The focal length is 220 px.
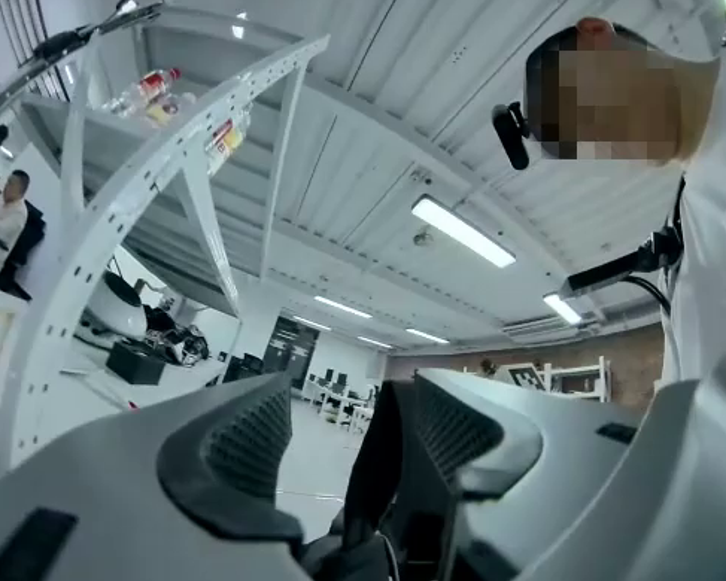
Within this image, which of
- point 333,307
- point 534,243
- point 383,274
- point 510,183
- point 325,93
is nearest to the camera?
point 325,93

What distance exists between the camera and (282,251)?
145.83 inches

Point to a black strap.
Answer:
(383, 487)

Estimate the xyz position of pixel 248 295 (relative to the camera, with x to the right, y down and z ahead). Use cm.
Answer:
(-258.7, 14.8, 474.9)

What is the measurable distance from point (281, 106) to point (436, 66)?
1223 millimetres

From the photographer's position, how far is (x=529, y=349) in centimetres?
505.2

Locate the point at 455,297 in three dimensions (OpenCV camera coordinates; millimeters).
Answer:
(1767, 144, 4158)

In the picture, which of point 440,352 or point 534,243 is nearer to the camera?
point 534,243

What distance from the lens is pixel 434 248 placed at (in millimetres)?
2901

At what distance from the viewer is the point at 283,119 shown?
573 mm

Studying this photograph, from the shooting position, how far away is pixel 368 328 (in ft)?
18.799

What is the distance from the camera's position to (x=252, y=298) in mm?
4783

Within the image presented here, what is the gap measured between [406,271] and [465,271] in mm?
963

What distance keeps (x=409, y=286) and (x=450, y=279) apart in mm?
720

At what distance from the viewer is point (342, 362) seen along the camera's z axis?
5423 millimetres

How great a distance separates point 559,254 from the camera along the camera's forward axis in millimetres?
2415

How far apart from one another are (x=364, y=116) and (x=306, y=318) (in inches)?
178.45

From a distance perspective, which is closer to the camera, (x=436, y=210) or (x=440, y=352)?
(x=436, y=210)
